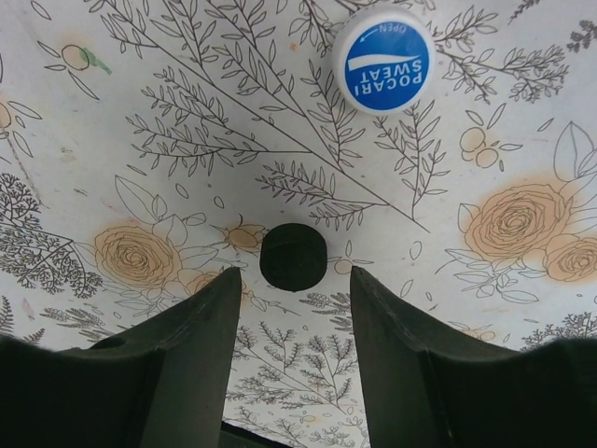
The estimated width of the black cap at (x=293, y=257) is 1.1 inches.
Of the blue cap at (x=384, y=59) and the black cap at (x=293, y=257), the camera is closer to the blue cap.
